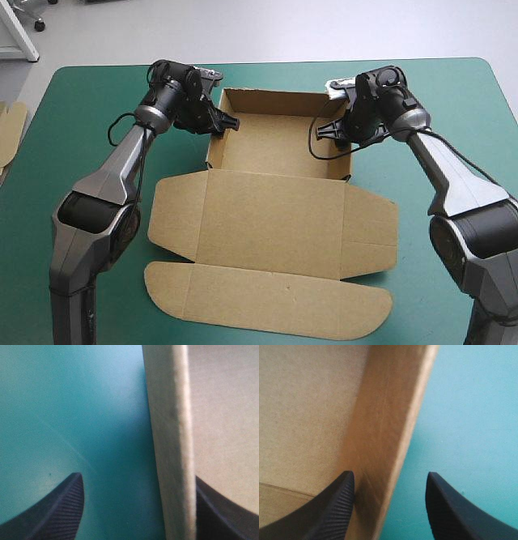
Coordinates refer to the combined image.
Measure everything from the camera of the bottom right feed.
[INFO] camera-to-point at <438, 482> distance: 10cm.
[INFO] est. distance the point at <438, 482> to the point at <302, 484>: 14cm.
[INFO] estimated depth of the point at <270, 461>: 19cm.
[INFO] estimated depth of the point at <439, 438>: 20cm.
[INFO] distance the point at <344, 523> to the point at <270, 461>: 13cm.
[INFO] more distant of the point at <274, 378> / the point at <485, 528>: The point at <274, 378>.
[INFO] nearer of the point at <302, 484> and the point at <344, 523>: The point at <344, 523>.
